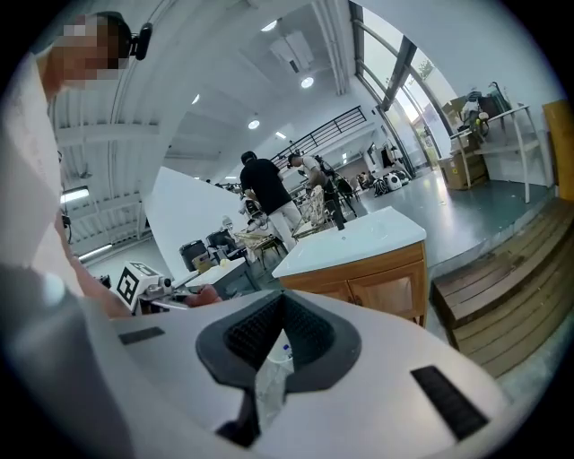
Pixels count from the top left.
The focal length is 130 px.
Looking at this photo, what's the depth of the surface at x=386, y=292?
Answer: 0.40 m.
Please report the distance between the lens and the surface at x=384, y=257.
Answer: 0.37 m.
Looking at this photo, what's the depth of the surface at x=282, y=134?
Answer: 5.37 m.
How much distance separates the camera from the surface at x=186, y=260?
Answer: 2.56 m.
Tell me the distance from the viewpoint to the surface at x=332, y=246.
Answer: 0.58 m.
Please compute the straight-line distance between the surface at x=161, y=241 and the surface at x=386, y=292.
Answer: 3.57 m.
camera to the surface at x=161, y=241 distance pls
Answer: 2.28 m.
